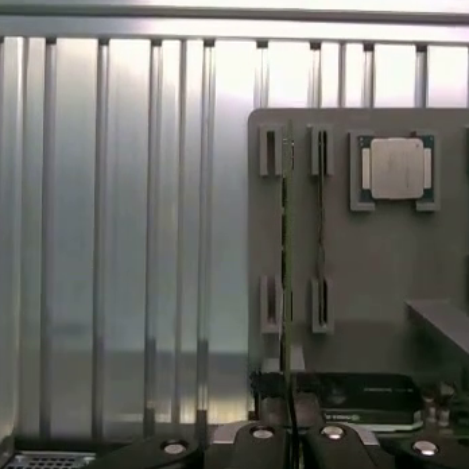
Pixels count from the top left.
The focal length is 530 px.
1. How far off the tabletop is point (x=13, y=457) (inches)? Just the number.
0.6
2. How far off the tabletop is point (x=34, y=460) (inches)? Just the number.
0.7
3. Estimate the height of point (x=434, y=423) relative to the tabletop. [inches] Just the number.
3.0
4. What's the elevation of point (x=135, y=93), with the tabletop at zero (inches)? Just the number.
0.0
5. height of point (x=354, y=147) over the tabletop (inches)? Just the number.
0.7
